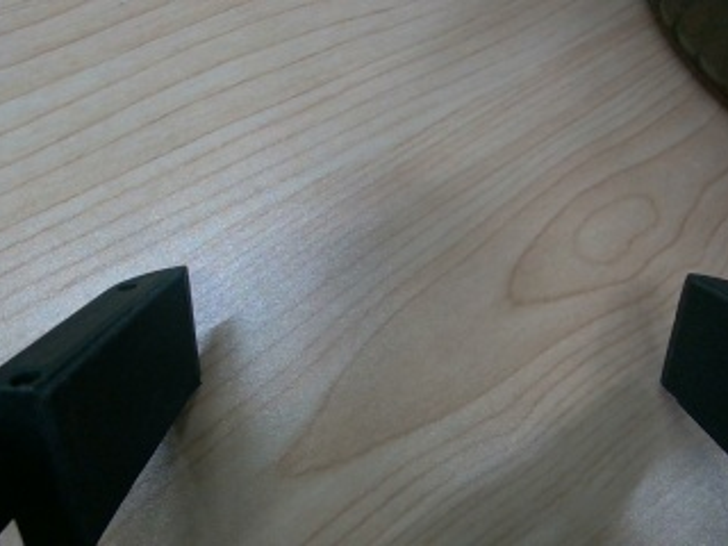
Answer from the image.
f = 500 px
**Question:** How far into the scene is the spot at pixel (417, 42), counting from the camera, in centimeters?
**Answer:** about 13.2 centimeters

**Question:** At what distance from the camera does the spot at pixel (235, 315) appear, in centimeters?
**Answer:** about 10.2 centimeters

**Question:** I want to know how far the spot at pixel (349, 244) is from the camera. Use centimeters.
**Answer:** about 10.9 centimeters

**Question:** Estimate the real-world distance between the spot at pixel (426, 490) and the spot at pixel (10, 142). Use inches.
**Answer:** about 4.7 inches

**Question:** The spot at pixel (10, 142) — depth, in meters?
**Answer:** about 0.117 meters

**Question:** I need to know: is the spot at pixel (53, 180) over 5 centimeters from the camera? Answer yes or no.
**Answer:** yes

